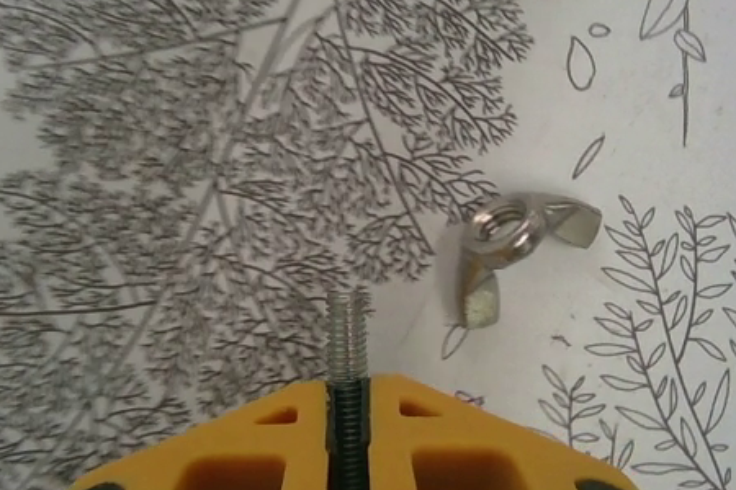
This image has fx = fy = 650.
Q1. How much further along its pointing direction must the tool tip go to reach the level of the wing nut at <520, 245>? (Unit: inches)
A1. 0.7

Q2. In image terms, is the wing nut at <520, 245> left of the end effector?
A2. No

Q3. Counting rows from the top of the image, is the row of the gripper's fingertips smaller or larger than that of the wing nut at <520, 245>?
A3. Larger

